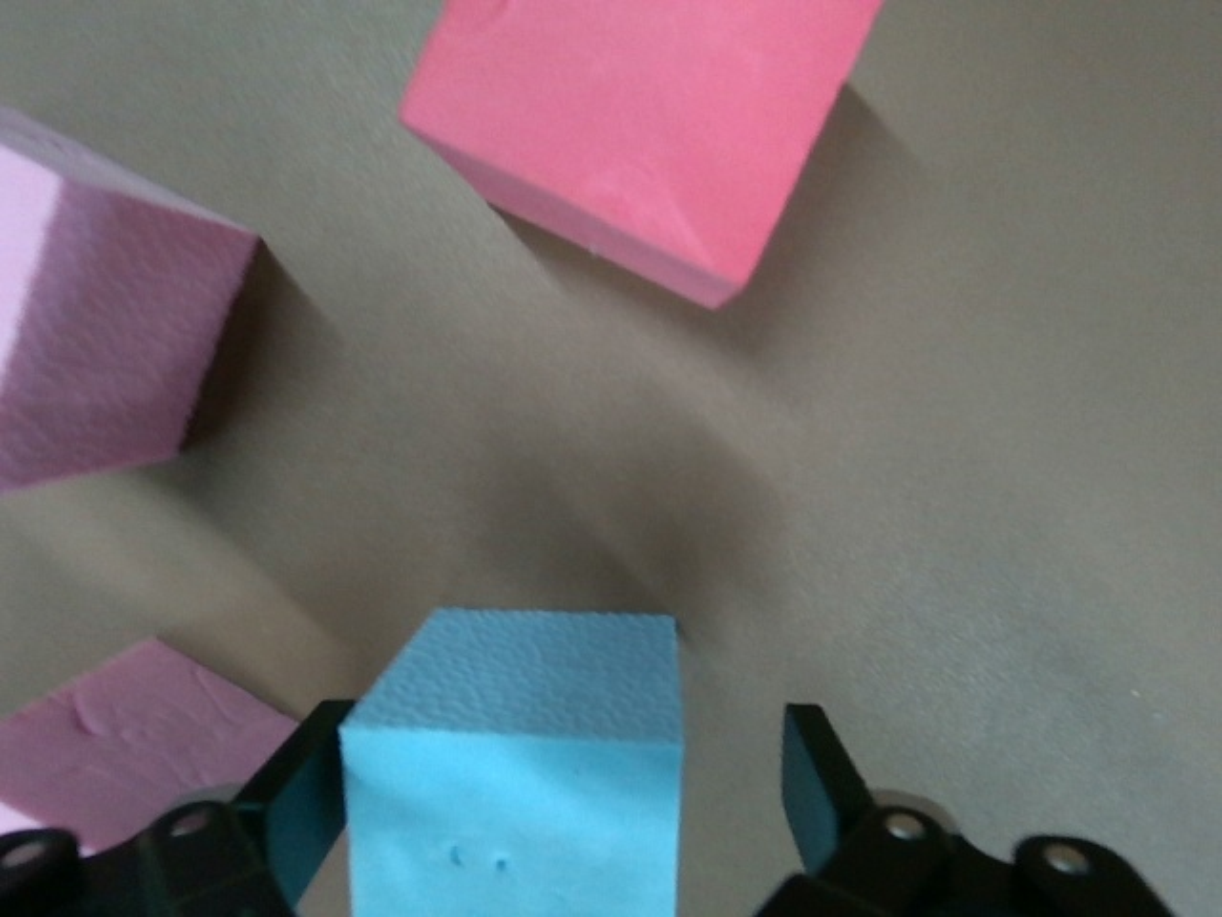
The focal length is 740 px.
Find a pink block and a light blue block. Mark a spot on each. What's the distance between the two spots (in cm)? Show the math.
Pink block: at (121, 276), depth ≈ 13.7 cm
Light blue block: at (516, 746), depth ≈ 12.8 cm
Difference in the image plane ≈ 11.3 cm
Depth difference = 13.7 − 12.8 = 0.9 cm
Straight-line distance = √(difference in the image plane² + depth difference²) = √(11.3² + 0.9²) = 11.3 cm
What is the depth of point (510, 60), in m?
0.11
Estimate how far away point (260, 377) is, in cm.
18.1
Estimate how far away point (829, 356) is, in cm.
17.2
